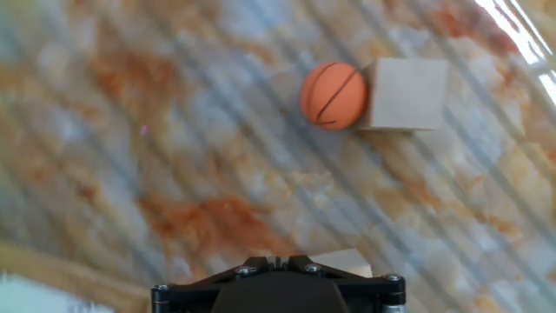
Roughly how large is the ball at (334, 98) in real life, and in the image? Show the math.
Physical size ≈ 5.8 cm
Endpoints: (334, 63), (334, 129)
Size in the image = 129 − 63 = 66 px
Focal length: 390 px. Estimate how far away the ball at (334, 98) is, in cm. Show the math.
Depth = focal length × physical size ÷ size in the image = 390 × 5.8 ÷ 66 = 34.3 cm
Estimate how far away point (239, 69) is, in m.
0.387
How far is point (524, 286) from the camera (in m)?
0.403
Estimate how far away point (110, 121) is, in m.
0.387
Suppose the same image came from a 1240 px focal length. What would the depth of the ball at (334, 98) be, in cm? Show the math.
Depth = focal length × physical size ÷ size in the image = 1240 × 5.8 ÷ 66 = 109.0 cm
